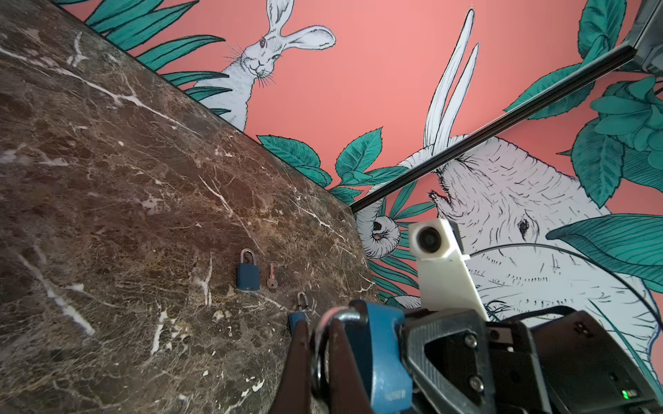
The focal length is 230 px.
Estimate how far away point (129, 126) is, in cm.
32.3
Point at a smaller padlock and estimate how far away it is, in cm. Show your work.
Pixel: (247, 269)
Edge pixels: (248, 249), (248, 290)
Apparent size = 290 − 249 = 41 px
Physical size ≈ 6.9 cm
Distance = focal length × physical size ÷ apparent size = 230 × 6.9 ÷ 41 = 38.7 cm
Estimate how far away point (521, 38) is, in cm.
59.2
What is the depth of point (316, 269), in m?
0.548
